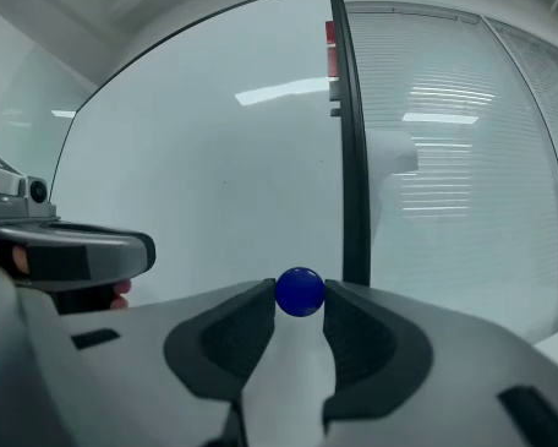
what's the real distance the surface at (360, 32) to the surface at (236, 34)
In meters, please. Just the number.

0.201

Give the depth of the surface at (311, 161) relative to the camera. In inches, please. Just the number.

6.1

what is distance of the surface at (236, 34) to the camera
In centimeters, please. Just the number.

20.7

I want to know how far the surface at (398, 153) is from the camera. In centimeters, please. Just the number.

14.1

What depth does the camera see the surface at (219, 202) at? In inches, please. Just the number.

7.2

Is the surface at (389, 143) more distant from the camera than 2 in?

yep

